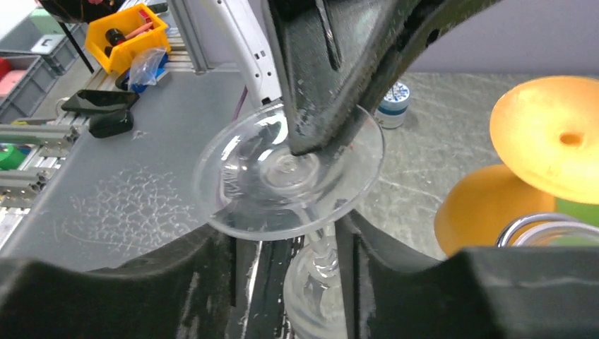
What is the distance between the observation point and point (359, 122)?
4.39 inches

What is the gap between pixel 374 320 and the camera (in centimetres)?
6.9

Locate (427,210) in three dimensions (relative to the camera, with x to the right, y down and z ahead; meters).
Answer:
(0.203, 0.071, 0.507)

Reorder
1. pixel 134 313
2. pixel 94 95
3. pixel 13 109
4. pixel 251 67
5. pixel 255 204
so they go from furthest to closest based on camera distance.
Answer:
1. pixel 13 109
2. pixel 94 95
3. pixel 251 67
4. pixel 255 204
5. pixel 134 313

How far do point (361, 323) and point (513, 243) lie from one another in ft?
0.249

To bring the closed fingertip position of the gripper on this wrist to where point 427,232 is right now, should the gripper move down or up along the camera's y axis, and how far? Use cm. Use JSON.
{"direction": "down", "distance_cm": 8.3}

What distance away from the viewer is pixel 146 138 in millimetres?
634

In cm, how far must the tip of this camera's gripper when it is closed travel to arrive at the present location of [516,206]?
16.1

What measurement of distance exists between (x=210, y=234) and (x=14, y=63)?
2798 millimetres

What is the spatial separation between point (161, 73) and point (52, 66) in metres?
1.974

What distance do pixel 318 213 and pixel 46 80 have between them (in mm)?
2660

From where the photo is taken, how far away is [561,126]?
158 millimetres

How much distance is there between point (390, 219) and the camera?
50.0 centimetres

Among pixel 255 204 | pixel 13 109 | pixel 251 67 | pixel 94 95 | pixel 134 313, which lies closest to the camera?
pixel 134 313

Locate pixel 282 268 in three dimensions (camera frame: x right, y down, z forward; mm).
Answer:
(-33, 152, 462)

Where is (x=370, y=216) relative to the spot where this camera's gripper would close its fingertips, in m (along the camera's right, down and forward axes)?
(0.114, 0.061, 0.358)

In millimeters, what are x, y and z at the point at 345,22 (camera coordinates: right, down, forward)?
(16, -56, 118)

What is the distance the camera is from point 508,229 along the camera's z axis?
12.5cm

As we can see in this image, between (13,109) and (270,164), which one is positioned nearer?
(270,164)

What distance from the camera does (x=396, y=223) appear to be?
0.496 m

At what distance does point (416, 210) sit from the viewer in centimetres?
50.8

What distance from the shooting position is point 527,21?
622 millimetres

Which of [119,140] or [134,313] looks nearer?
[134,313]

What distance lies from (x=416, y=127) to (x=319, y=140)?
560 mm

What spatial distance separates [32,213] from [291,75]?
2.150 feet

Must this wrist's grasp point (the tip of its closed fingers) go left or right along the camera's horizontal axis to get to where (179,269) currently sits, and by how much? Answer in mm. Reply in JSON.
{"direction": "left", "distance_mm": 22}

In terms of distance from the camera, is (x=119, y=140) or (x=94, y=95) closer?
(x=119, y=140)
